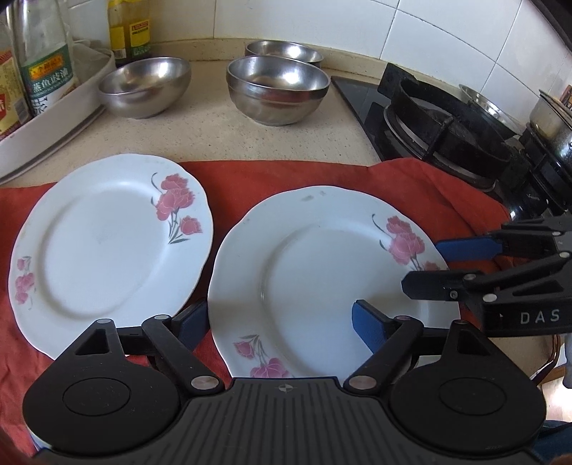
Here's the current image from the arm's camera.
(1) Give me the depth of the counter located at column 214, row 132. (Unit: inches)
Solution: The depth is 10.1 in.
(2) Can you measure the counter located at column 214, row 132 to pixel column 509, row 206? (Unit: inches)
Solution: I get 15.6 in.
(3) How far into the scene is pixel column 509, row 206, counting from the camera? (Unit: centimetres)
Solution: 27.6 cm or so.
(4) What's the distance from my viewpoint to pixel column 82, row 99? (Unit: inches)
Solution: Depth: 8.2 in.
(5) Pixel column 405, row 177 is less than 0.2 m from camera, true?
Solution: Nope.
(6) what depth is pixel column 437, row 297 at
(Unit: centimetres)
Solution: About 13.5 cm from the camera.
